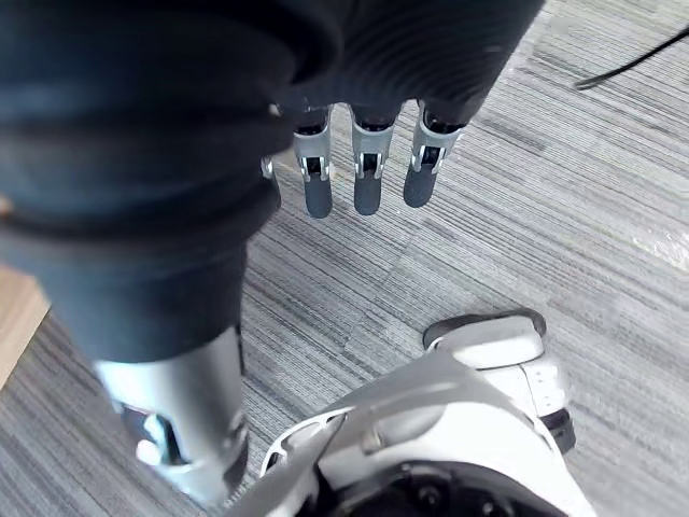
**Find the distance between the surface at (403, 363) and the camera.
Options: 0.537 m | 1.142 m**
0.537 m

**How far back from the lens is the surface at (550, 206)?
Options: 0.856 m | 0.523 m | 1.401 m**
0.523 m

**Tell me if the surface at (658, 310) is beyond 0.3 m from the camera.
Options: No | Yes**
Yes

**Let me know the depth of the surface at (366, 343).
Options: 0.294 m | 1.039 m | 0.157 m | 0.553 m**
0.553 m

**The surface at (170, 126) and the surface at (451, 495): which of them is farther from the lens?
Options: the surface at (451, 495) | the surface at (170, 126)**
the surface at (451, 495)

